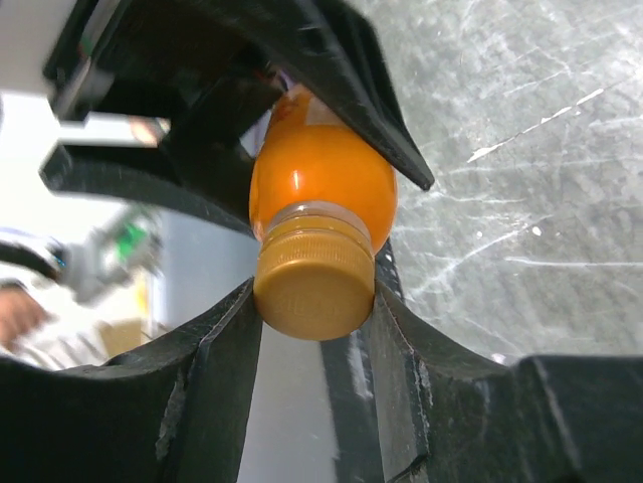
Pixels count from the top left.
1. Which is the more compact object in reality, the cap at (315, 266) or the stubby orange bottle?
cap
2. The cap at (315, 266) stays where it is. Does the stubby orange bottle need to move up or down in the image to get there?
down
